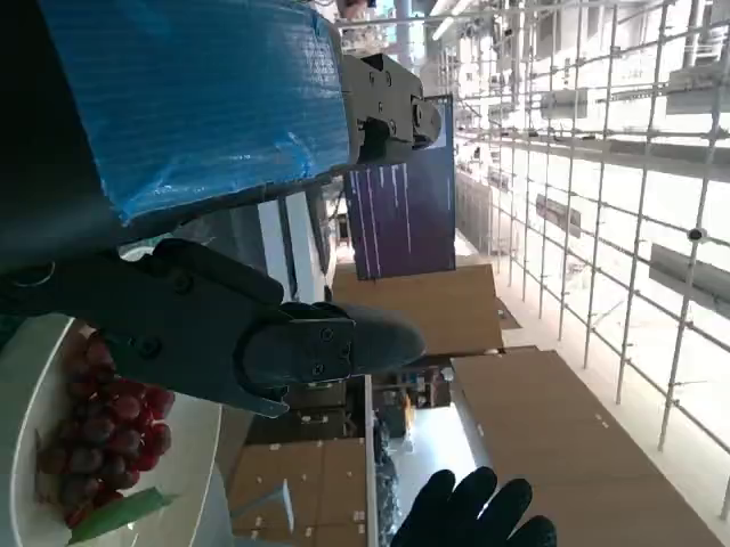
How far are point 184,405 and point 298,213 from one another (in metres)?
1.134

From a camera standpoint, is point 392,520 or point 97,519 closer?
point 97,519

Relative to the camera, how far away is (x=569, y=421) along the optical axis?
7.817ft

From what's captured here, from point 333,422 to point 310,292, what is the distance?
151.1 cm

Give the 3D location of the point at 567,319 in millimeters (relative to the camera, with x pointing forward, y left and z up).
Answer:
(3685, -1687, -358)

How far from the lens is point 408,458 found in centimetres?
268.0

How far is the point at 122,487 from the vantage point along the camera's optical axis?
29.2cm

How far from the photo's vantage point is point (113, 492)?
0.286m

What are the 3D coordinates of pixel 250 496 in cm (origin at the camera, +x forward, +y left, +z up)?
(226.2, 57.6, -112.1)

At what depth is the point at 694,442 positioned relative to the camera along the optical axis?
2.430m

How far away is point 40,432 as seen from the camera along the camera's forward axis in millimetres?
261

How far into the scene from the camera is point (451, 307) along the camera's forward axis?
348.8 cm

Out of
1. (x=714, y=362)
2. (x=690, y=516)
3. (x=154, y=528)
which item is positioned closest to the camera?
(x=154, y=528)

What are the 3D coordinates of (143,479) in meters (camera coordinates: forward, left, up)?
(0.376, 0.187, -0.172)

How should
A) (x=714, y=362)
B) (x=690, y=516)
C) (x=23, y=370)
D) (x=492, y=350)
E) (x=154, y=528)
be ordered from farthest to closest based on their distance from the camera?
1. (x=492, y=350)
2. (x=714, y=362)
3. (x=690, y=516)
4. (x=154, y=528)
5. (x=23, y=370)

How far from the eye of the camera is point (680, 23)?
7.942ft

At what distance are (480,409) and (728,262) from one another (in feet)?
4.843

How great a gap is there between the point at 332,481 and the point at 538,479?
1.018 metres

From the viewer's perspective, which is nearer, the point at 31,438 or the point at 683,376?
the point at 31,438

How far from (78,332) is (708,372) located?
3033 mm

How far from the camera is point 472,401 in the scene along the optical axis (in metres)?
2.635

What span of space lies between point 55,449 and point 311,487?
88.75 inches

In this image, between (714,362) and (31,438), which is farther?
(714,362)
